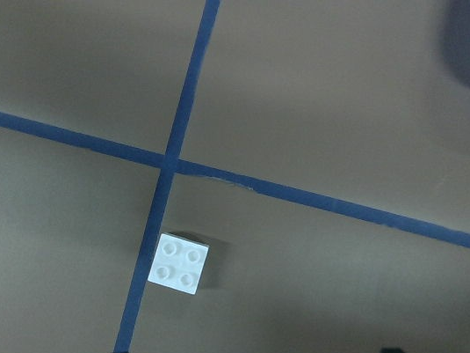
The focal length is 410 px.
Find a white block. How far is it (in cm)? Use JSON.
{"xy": [178, 261], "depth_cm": 25.6}
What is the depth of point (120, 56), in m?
0.283
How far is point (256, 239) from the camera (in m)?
0.278
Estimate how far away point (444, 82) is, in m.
0.281
